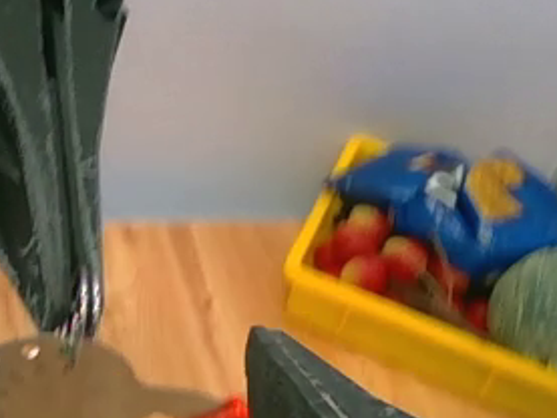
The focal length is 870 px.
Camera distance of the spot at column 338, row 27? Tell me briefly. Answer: Roughly 0.832 m from the viewpoint.
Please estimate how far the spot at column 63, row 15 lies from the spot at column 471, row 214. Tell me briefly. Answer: I'd say 0.626 m.
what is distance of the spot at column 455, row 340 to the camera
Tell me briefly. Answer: The spot at column 455, row 340 sits about 0.728 m away.
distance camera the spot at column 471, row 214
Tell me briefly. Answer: Depth: 0.790 m.
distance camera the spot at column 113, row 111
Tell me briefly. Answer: Roughly 0.807 m.
